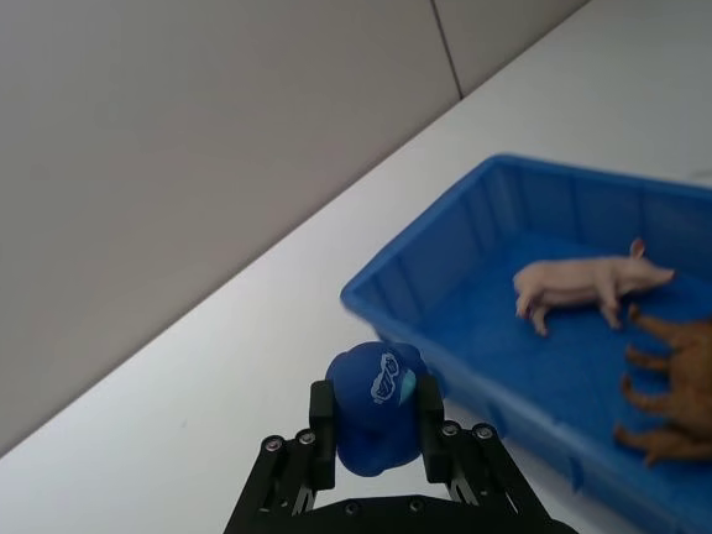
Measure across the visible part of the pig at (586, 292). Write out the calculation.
True span ≈ 9.5 cm
Edges: (516, 308), (674, 274)
Span in the image = sqrt((674 - 516)^2 + (308 - 274)^2) = 162 px
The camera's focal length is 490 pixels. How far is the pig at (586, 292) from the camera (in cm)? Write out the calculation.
Distance from the camera = focal length * true span / span in the image = 490 * 9.5 / 162 = 28.7 cm
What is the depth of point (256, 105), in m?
0.502
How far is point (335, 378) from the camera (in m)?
0.170
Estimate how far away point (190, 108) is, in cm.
46.7
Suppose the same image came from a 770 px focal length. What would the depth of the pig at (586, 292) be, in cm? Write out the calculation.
Distance from the camera = focal length * true span / span in the image = 770 * 9.5 / 162 = 45.2 cm
